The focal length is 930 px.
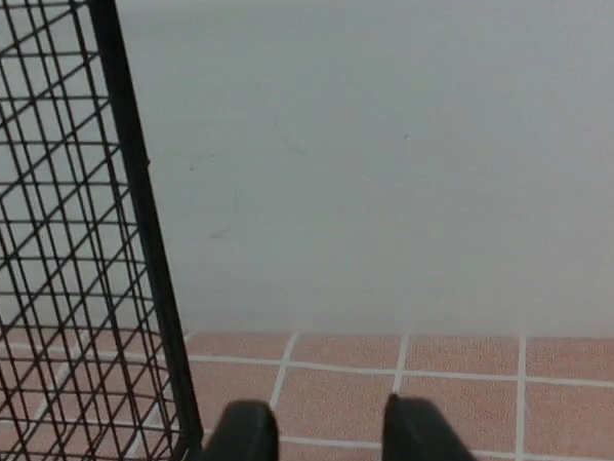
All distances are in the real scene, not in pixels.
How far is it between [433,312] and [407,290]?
20 mm

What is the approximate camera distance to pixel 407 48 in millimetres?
468

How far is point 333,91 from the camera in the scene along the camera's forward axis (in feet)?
1.597

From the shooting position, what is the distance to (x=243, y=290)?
22.14 inches

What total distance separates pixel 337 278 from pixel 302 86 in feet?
0.394

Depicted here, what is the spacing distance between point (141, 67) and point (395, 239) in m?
0.169

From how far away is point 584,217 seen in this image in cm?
49.8

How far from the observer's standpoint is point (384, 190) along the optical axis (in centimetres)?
51.1

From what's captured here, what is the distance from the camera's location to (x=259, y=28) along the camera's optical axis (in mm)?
476

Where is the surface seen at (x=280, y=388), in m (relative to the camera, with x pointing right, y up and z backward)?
(-0.015, -0.087, -0.509)

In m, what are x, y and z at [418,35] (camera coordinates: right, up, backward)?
(0.055, 0.097, -0.463)

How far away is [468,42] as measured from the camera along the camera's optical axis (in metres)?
0.461

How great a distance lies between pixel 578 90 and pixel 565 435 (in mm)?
169

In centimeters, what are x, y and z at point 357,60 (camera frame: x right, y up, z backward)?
(2.6, 8.7, -47.5)

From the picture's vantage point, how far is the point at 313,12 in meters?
0.467

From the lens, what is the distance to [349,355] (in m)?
0.528

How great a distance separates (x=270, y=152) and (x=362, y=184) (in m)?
0.054

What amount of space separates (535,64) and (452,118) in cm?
4.9
